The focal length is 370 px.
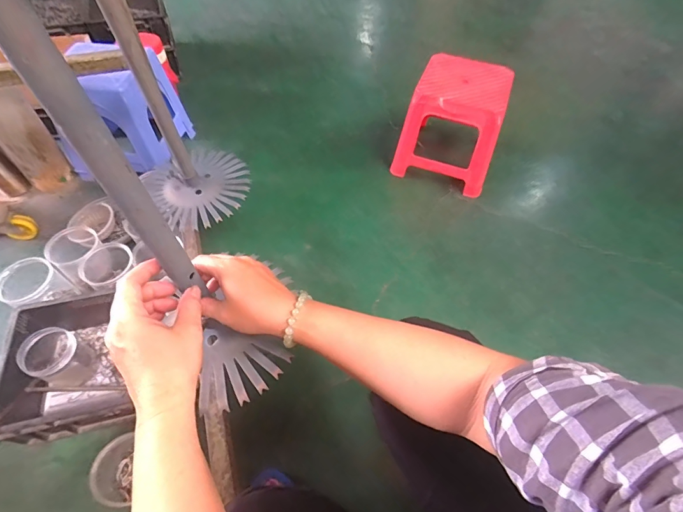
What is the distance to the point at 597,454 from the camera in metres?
0.22

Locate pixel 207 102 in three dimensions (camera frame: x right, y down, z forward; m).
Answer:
(-0.500, -0.571, 1.379)

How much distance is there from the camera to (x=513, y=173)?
1212 mm

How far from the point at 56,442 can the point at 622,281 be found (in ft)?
4.35

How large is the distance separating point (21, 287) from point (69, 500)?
468 millimetres

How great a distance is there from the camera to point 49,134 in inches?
39.11

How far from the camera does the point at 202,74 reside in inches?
58.17

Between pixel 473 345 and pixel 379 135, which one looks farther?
pixel 379 135

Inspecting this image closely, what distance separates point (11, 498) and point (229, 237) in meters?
0.67

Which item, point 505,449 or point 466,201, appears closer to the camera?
point 505,449

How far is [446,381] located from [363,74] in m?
1.34

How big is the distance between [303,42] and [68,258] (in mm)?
1293

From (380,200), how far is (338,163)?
0.19 m

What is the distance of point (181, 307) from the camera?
0.34m

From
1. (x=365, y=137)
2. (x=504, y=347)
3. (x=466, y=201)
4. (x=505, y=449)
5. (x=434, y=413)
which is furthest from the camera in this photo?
(x=365, y=137)

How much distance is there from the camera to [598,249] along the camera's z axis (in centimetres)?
106.4

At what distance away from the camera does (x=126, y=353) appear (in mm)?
293

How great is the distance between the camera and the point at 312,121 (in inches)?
50.82

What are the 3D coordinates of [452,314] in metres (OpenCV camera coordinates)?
(0.261, 0.139, 0.872)

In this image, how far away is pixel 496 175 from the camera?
1183 millimetres

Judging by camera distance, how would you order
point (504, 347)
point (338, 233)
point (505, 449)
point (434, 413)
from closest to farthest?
1. point (505, 449)
2. point (434, 413)
3. point (504, 347)
4. point (338, 233)

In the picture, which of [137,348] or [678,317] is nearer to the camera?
[137,348]

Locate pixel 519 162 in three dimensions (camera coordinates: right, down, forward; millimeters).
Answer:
(601, -315, 1247)
